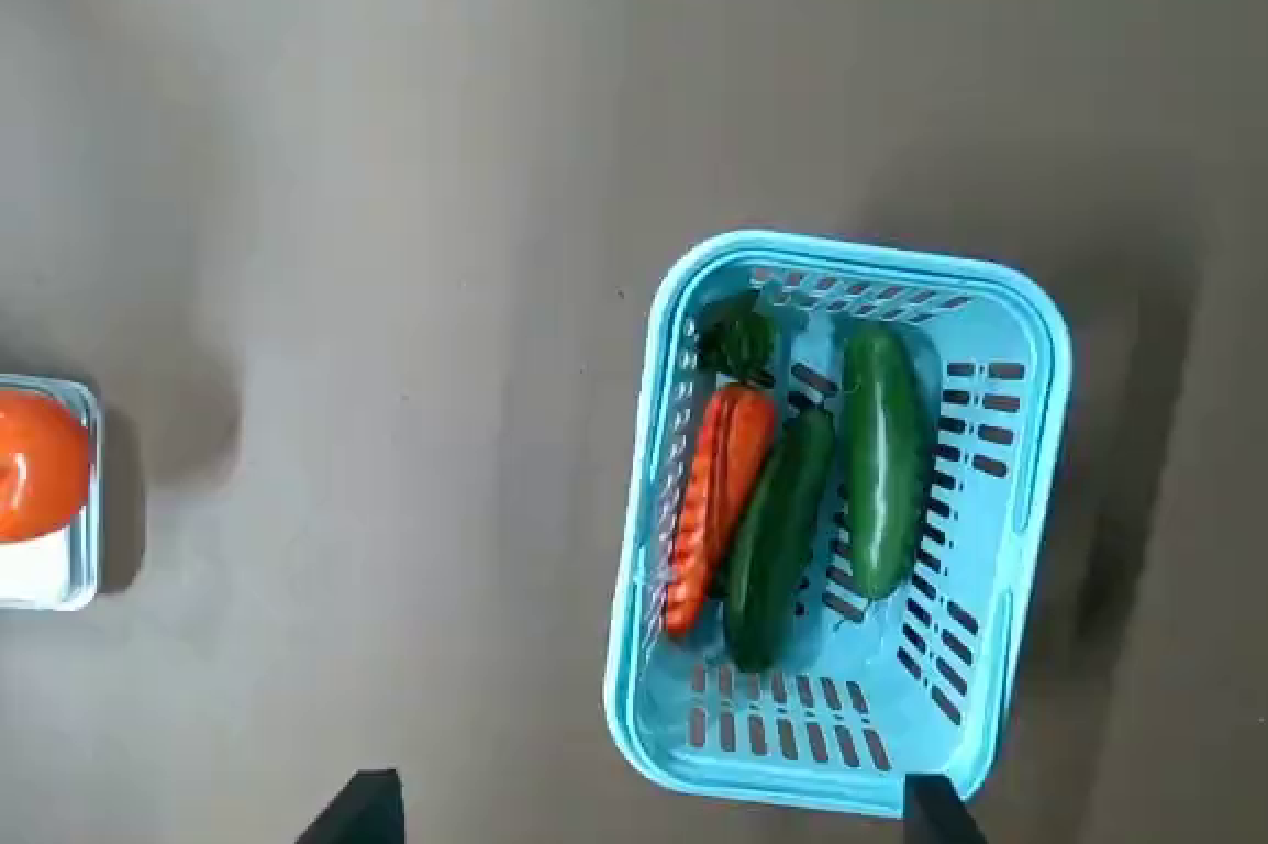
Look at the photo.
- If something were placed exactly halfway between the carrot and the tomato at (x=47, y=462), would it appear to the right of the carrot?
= no
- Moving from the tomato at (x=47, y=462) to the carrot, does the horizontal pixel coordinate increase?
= yes
